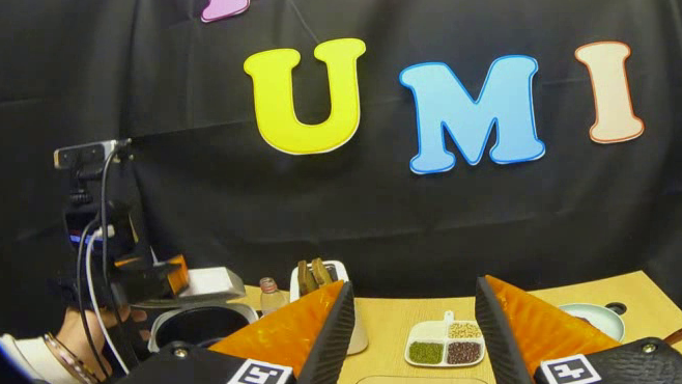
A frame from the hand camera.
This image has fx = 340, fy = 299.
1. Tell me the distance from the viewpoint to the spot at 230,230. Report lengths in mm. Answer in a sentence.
I'd say 999 mm.
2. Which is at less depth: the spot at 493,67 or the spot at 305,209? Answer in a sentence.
The spot at 493,67 is closer to the camera.
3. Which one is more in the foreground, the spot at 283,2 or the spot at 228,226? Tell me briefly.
The spot at 283,2, by the look of it.
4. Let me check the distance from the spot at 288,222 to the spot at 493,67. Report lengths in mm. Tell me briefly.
Straight line: 726 mm.
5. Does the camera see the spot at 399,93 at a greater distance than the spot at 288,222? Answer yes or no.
no
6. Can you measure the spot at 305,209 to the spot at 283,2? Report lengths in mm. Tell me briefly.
About 652 mm.
